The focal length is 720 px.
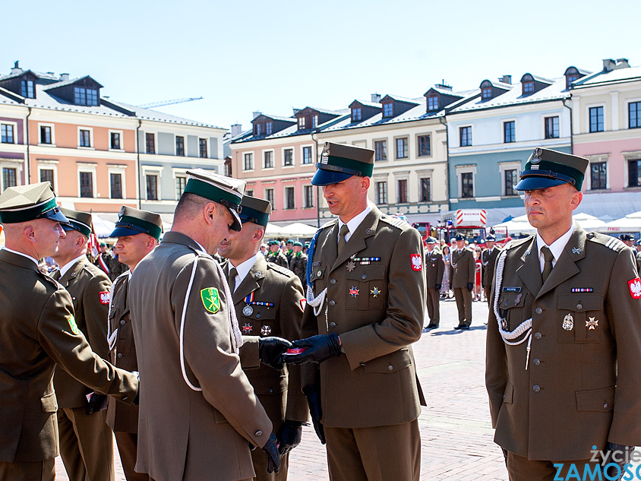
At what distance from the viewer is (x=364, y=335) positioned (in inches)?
155

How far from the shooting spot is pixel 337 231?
14.6ft

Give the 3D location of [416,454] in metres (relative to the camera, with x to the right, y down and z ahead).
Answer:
(0.56, 1.25, 4.22)

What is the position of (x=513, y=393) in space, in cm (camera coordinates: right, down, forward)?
(100, 79, 371)

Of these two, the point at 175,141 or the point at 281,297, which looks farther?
the point at 175,141

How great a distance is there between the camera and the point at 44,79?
54541mm

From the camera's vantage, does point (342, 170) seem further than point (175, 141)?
No

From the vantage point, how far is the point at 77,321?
5468 millimetres

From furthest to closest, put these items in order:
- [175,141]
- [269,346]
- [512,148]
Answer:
1. [175,141]
2. [512,148]
3. [269,346]

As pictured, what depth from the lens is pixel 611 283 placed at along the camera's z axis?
3.47m

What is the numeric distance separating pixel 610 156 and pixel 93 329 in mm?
43008

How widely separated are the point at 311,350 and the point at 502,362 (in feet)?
3.44

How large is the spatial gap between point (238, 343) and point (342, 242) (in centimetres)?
119

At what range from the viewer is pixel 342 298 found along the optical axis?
4.21 meters

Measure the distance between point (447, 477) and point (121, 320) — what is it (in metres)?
2.84

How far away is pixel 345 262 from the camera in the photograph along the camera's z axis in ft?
13.9

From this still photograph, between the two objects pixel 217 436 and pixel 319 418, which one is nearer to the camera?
pixel 217 436

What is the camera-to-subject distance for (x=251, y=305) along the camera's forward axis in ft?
15.0

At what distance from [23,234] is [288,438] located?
1.92 metres

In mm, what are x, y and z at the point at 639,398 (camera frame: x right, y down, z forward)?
(1486, 737, 3336)

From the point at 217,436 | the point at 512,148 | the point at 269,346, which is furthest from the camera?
the point at 512,148

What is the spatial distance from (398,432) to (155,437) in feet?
4.77

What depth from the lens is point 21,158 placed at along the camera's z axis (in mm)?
47085
